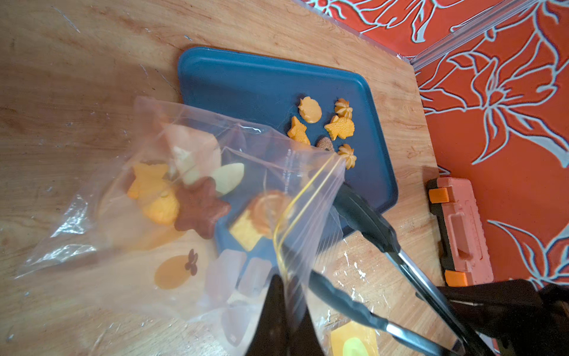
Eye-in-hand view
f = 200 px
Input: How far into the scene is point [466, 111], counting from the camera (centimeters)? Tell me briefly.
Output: The camera's distance to point [466, 111] comes out to 62.2 cm.
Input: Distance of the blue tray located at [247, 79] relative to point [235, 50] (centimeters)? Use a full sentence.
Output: The actual distance between point [235, 50] and the blue tray located at [247, 79] is close to 4.2 cm.
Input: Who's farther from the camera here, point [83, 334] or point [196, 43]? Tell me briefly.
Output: For point [83, 334] versus point [196, 43], the deeper object is point [196, 43].
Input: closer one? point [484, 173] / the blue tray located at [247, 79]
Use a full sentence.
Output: Depth-wise, of point [484, 173] and the blue tray located at [247, 79], the nearer is the blue tray located at [247, 79].
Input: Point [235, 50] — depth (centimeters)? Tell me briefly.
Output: Measured from the camera, point [235, 50] is 27.4 cm away.
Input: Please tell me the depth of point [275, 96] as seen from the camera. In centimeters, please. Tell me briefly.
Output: Along the camera's viewing axis, point [275, 96] is 29.2 cm out.
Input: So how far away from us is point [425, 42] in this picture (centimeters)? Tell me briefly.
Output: Point [425, 42] sits 62.5 cm from the camera.
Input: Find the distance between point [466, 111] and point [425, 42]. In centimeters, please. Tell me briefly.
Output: The Euclidean distance from point [466, 111] to point [425, 42] measures 24.2 cm.
